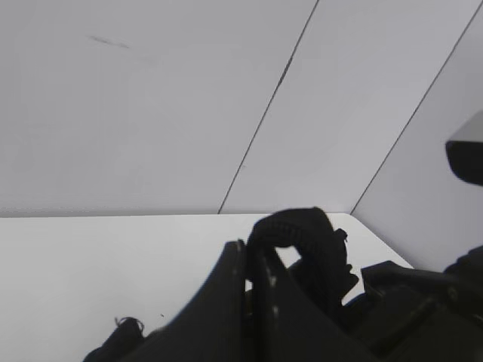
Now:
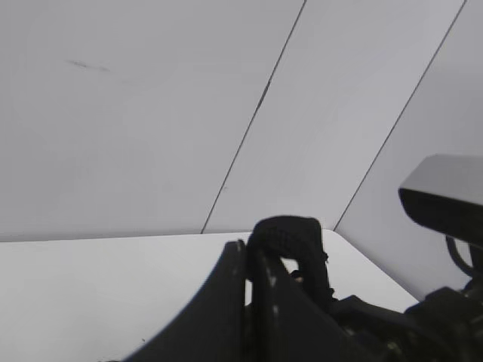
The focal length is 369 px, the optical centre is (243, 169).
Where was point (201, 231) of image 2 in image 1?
[219, 211]
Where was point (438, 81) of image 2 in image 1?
[464, 62]
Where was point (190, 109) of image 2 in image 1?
[209, 88]
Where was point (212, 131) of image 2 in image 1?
[231, 111]
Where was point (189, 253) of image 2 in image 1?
[206, 232]
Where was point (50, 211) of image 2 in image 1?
[72, 187]
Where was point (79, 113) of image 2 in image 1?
[100, 90]
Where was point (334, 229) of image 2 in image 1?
[351, 213]
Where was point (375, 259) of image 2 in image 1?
[392, 243]
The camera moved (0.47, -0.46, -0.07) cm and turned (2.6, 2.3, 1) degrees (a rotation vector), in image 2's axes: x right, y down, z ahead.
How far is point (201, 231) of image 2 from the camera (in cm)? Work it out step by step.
In image 1: (219, 211)
Lens distortion: small
Corrected for the turn = (219, 211) rotated by (-2.6, -2.3, -1) degrees = (205, 229)
Disparity in x = 205 - 201 = 4 px, too small to triangulate
Depth by eye ≈ 64.3 cm
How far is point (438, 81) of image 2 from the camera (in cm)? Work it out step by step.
In image 1: (464, 62)
Lens distortion: small
Corrected for the turn = (464, 62) rotated by (-2.6, -2.3, -1) degrees = (440, 79)
Disparity in x = 440 - 438 = 2 px, too small to triangulate
Depth by eye ≈ 71.6 cm
